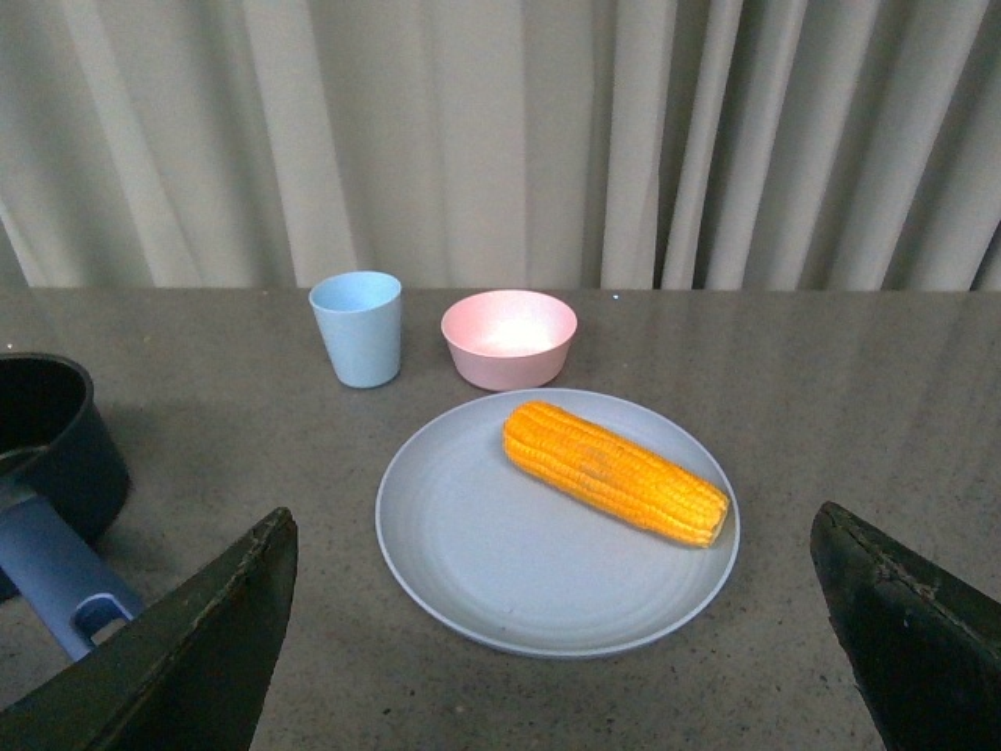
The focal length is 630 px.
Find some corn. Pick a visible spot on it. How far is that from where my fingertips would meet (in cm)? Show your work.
Where the fingertips would meet: at (549, 522), depth: about 10.0 cm
Corn: at (568, 452), depth: about 40.5 cm
Ahead = object depth - fingertip depth = 40.5 - 10.0 = 30.5 cm
Right of the fingertips: about 3.6 cm
Down from the fingertips: about 2.3 cm
Straight-line distance = sqrt(ahead^2 + right^2 + down^2) = sqrt(30.5^2 + 3.6^2 + 2.3^2) = 30.8 cm
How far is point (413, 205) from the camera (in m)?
0.693
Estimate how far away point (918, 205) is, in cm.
66.4
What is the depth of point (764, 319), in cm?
66.5
